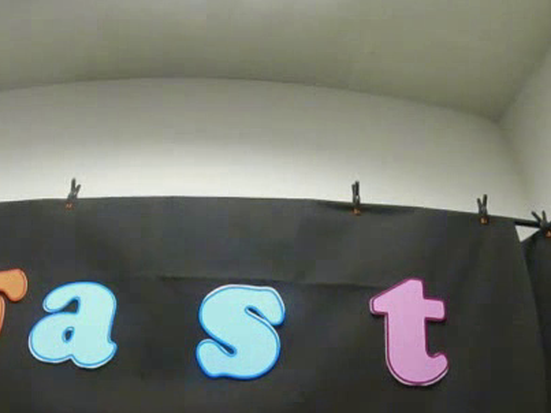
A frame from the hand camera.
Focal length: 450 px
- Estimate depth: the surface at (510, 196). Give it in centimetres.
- The depth is 226.2 cm.
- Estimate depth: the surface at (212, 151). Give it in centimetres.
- The depth is 208.0 cm.
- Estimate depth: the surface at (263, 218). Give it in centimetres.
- The depth is 107.4 cm.
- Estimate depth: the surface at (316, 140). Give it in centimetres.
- The depth is 225.6 cm.
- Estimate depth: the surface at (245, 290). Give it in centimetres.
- The depth is 91.4 cm.
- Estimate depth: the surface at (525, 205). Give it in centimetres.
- The depth is 223.9 cm.
